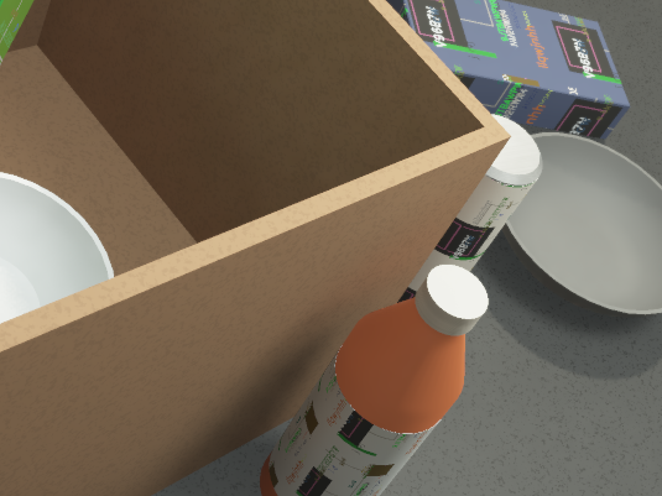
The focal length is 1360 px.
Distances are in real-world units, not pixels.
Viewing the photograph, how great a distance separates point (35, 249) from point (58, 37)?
7.44 inches

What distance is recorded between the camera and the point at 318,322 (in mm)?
648

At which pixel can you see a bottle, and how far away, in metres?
(373, 407), 0.625 metres

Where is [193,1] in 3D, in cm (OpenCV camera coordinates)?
(-7.3, -13.2, 73.6)

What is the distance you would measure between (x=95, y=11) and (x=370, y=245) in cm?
28.1

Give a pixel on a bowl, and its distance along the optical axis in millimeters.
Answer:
(603, 231), 952 millimeters

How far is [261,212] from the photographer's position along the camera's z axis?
75.2 cm

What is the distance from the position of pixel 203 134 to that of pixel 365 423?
215 mm

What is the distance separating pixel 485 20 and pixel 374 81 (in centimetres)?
36.4

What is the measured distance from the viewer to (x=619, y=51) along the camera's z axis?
1.114 meters

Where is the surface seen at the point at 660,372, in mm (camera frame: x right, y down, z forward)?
(217, 82, 889)

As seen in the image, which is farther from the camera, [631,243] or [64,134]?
[631,243]

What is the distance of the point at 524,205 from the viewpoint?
93.4 centimetres

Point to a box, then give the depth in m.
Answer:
[519, 57], 0.986 m

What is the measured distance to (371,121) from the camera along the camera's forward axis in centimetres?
66.8

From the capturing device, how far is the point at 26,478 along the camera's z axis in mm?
553

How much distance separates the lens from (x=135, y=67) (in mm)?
792

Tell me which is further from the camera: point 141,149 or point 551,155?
point 551,155

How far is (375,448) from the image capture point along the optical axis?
64.4cm
